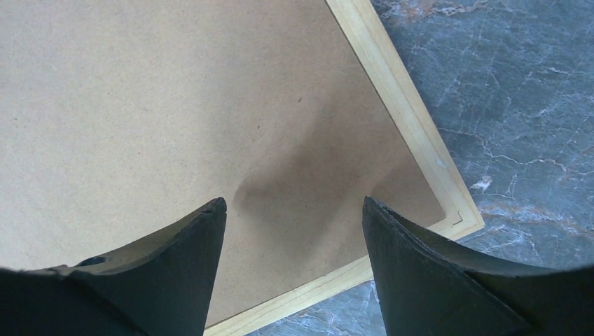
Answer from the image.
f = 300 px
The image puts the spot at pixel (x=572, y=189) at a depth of 155 mm.
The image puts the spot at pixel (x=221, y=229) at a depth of 141 mm.
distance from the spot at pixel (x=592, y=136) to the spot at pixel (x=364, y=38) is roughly 122 mm
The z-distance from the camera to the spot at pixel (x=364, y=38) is 135 mm.
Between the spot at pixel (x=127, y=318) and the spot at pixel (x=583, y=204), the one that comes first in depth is the spot at pixel (x=127, y=318).
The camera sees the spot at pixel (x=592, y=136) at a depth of 146 mm.
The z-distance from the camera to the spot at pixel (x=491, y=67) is 140 mm.
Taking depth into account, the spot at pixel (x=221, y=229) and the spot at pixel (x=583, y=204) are 186 mm apart.
